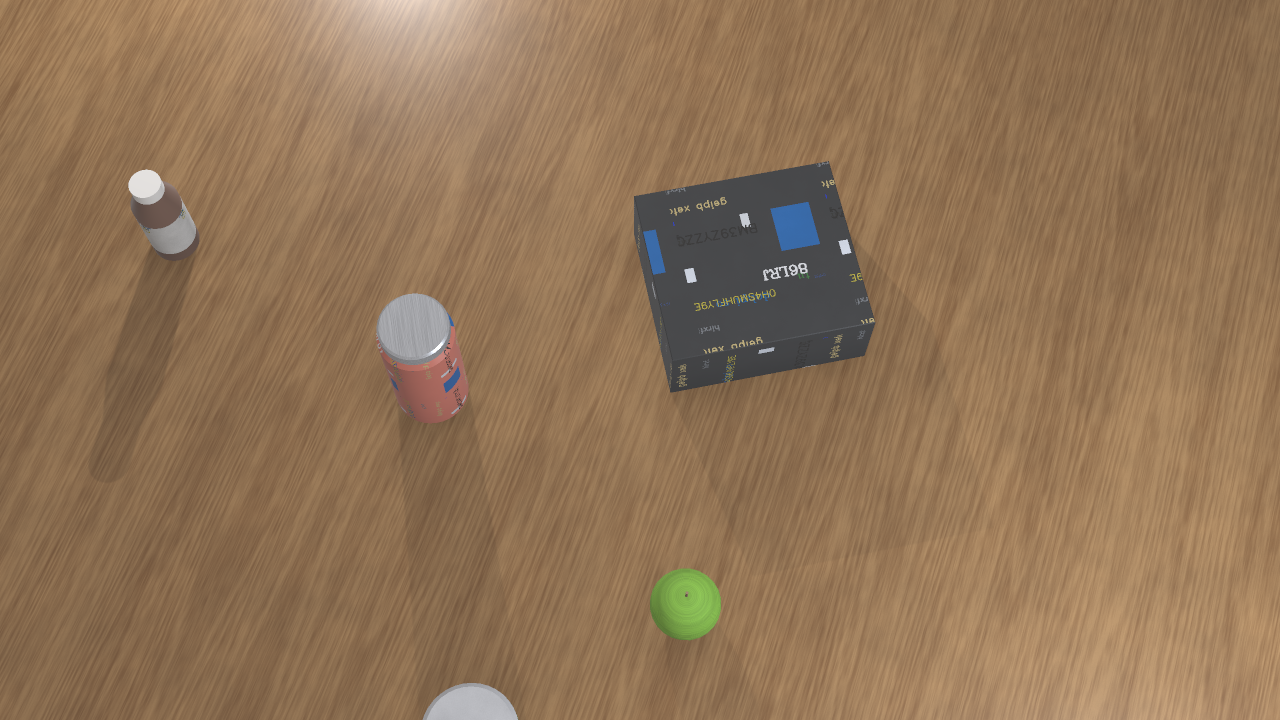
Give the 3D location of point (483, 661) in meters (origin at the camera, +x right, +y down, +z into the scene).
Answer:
(-0.140, 0.269, 1.447)

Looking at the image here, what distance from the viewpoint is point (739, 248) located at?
4.991 feet

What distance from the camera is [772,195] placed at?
1.54m

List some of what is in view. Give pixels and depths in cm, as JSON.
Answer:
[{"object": "bottle", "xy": [162, 216], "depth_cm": 152.7}]

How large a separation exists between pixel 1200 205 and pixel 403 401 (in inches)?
32.18

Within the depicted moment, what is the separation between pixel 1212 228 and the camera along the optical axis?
5.317ft

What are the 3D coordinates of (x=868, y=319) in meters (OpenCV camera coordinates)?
(0.211, -0.037, 1.493)

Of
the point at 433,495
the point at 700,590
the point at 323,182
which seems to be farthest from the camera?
the point at 323,182

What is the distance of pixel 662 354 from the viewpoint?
155.5 centimetres

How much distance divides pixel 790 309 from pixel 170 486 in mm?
600

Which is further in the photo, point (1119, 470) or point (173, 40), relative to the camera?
point (173, 40)

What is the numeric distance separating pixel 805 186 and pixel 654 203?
0.477ft

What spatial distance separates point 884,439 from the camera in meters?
1.53

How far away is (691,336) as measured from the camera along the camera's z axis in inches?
58.49

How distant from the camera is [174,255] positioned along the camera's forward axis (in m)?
1.59

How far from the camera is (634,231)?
1.60m

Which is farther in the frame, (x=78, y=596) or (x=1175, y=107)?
(x=1175, y=107)

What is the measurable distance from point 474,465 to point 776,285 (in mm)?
329
